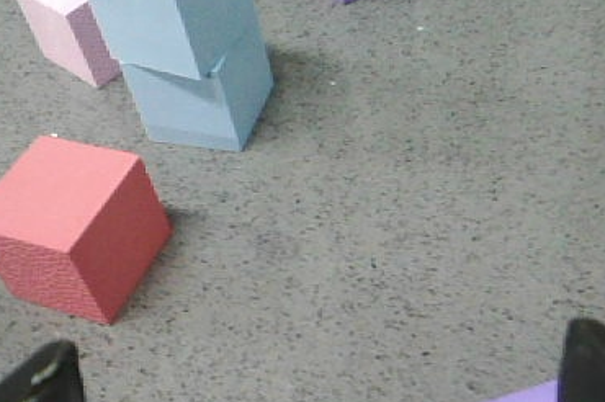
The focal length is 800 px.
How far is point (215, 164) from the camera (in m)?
0.463
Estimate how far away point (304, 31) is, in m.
0.538
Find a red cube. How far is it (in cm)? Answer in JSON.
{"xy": [74, 226], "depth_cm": 36.3}
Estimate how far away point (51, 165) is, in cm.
39.2
